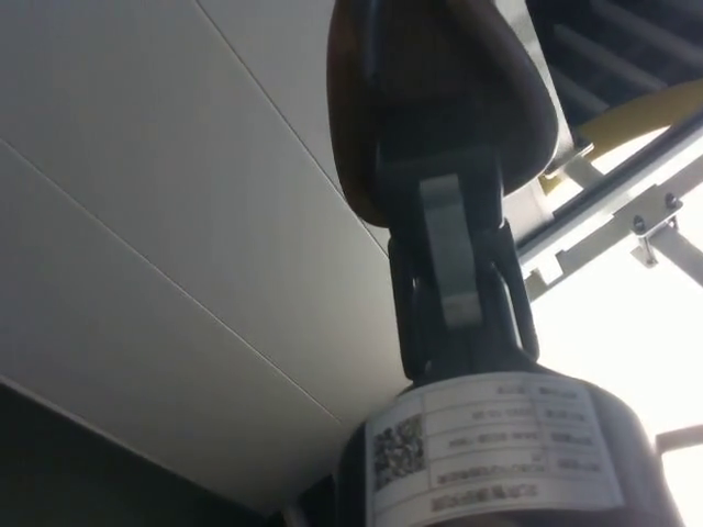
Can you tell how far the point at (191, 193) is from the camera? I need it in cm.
roughly 103.5 cm
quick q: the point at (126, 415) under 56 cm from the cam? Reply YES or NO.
NO
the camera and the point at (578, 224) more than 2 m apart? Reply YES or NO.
NO
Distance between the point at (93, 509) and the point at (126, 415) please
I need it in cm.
roughly 17.9 cm
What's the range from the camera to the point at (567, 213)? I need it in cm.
roughly 147.3 cm
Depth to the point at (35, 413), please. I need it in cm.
roughly 122.3 cm
